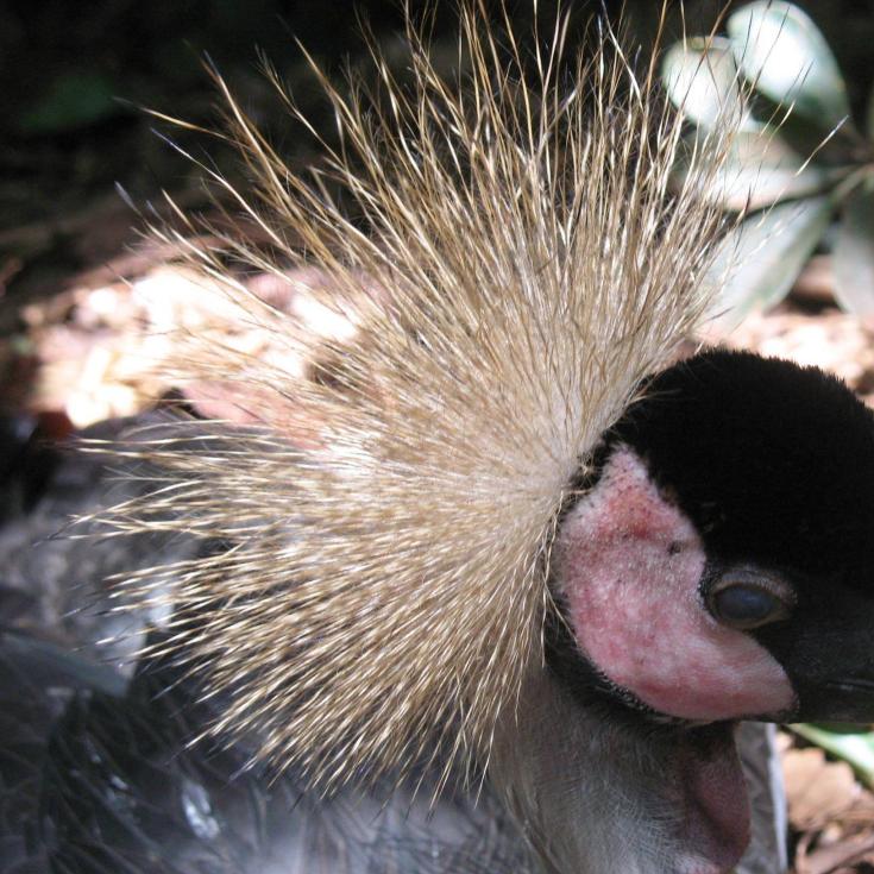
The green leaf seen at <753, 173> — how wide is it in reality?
2.0 centimetres wide.
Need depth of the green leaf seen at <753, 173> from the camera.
About 51.1 centimetres.
